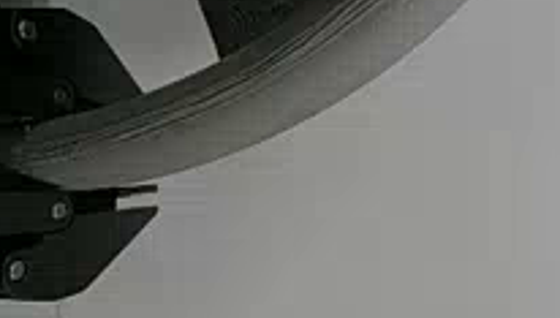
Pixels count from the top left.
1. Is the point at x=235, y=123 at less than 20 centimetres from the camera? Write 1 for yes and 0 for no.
1
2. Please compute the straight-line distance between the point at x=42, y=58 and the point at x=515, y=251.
approx 327 millimetres
